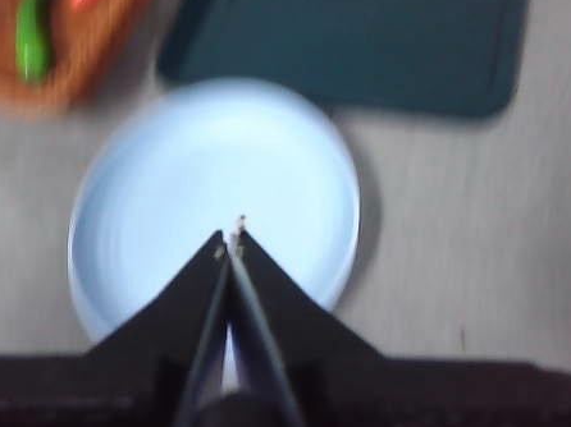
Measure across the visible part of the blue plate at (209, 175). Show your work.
Actual size ≈ 20.2 cm
Edge pixels: (70, 222), (357, 183)
Apparent size = √((357 - 70)² + (222 - 183)²) = 290 px
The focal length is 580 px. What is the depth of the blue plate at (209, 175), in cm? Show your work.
Distance from the camera = focal length × actual size / apparent size = 580 × 20.2 / 290 = 40.4 cm
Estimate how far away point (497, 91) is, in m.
0.374
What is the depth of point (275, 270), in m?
0.108
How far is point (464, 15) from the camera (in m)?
0.410
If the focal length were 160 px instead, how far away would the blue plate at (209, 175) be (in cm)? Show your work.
Distance from the camera = focal length × actual size / apparent size = 160 × 20.2 / 290 = 11.1 cm
